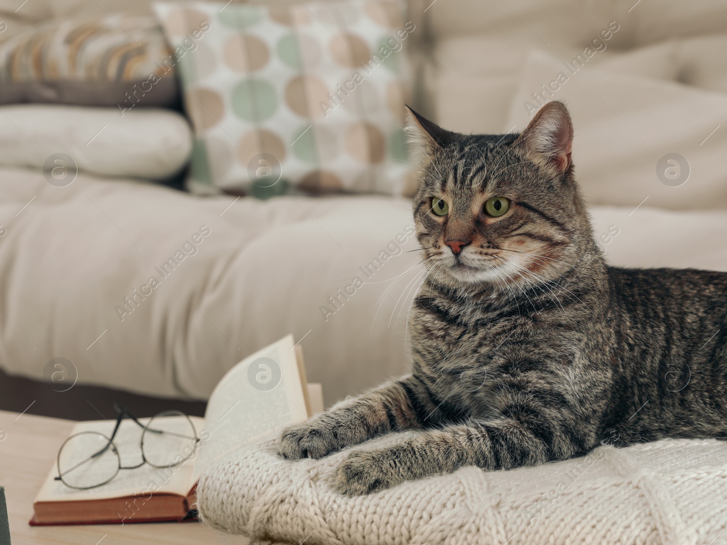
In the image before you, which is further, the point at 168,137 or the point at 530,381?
the point at 168,137

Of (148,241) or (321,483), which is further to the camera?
(148,241)

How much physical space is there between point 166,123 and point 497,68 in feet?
3.09

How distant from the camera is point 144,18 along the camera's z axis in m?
1.74

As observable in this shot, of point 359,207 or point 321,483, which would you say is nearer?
point 321,483

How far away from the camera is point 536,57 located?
4.83ft

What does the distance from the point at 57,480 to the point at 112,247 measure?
61cm

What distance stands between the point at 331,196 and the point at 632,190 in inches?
31.3

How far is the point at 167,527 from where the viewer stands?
0.76m

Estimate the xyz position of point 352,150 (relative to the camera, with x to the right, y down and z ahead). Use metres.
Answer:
(-0.03, -0.34, 1.64)

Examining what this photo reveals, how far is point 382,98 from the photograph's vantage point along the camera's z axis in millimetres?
1641

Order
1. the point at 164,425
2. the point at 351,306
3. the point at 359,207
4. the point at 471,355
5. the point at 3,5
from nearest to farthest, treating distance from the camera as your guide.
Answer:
the point at 471,355 < the point at 164,425 < the point at 351,306 < the point at 359,207 < the point at 3,5

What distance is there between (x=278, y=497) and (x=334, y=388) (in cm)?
62

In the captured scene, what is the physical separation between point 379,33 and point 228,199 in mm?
645

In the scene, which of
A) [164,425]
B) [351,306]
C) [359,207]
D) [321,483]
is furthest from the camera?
[359,207]

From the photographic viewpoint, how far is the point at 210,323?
4.01ft

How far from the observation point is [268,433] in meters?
0.76

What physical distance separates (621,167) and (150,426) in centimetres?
114

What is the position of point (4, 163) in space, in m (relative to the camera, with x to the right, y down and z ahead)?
(-1.03, -0.31, 1.69)

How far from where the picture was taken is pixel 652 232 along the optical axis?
116cm

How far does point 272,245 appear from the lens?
1.26m

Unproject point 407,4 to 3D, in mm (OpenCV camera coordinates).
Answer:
(138, -831, 1826)

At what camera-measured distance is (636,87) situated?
4.47ft
